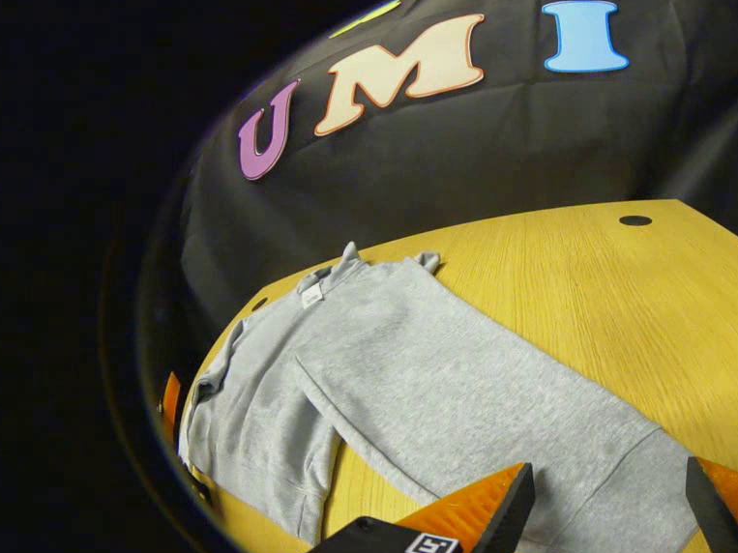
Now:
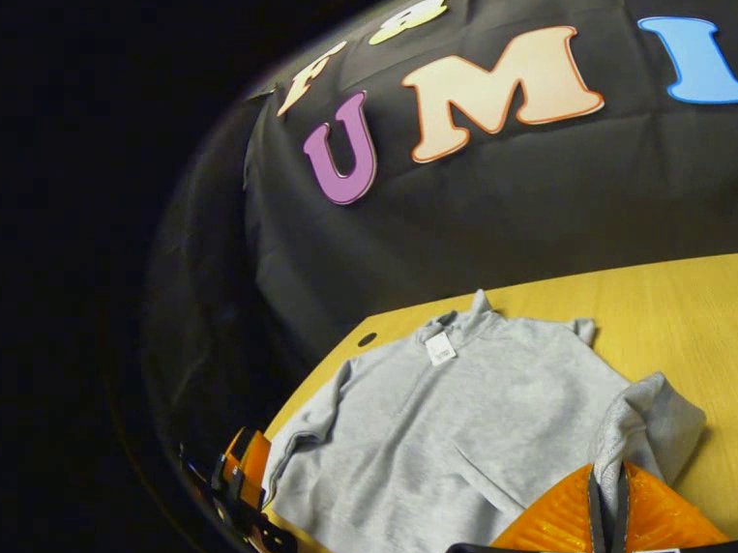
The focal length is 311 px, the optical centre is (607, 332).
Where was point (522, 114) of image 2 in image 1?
[411, 89]
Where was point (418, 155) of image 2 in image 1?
[319, 129]
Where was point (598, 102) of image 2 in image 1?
[478, 76]
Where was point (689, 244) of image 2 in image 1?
[545, 196]
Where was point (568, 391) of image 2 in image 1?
[399, 307]
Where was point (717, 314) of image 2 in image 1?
[551, 246]
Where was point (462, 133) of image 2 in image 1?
[358, 109]
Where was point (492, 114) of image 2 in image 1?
[386, 91]
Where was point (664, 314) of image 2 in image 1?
[502, 249]
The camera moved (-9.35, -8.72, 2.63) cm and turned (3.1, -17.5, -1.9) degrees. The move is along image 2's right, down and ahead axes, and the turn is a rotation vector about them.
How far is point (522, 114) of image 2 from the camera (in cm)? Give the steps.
Same point in image 1: (411, 89)
Lens distortion: too large to triangulate
Depth by eye: about 40.0 cm
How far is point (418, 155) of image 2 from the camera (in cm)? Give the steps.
Same point in image 1: (319, 129)
Lens distortion: too large to triangulate
Depth by eye: about 42.7 cm
